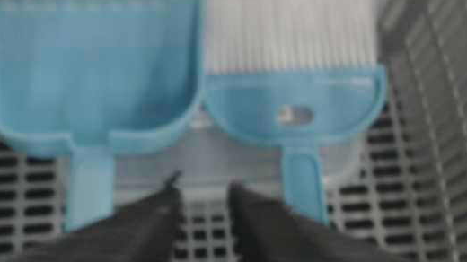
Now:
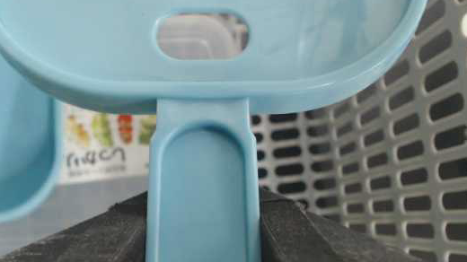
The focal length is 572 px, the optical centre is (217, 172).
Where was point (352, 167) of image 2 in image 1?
[449, 141]
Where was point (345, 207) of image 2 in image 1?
[443, 181]
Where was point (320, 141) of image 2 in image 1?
[412, 127]
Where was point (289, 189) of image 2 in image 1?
[384, 172]
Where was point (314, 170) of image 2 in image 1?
[408, 155]
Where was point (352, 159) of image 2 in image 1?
[450, 128]
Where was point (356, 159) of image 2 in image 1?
[455, 125]
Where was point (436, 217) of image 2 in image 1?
out of view
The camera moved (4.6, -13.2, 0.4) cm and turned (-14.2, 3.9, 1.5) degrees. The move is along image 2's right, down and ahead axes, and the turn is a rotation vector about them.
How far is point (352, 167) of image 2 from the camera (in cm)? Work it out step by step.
In image 1: (449, 141)
Lens distortion: small
Without the rotation = (449, 141) rotated by (14.2, -3.9, -1.5) degrees = (411, -9)
Shift in y = -9 - 167 = -176 px
Pixels from centre = -9 - 172 = -181 px
Depth = (focal length · move down - pixels from centre · move ahead) / shift = (572 · (-13.2) - (-181) · 0.4) / (-176) = (-7550.4 - (-72.4)) / (-176) = -7478 / (-176) = 42.5 cm
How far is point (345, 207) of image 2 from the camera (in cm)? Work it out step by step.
In image 1: (443, 181)
Lens distortion: small
Without the rotation = (443, 181) rotated by (14.2, -3.9, -1.5) degrees = (403, 33)
Shift in y = 33 - 207 = -174 px
Pixels from centre = 33 - 172 = -139 px
Depth = (focal length · move down - pixels from centre · move ahead) / shift = (572 · (-13.2) - (-139) · 0.4) / (-174) = (-7550.4 - (-55.6)) / (-174) = -7494.8 / (-174) = 43.1 cm
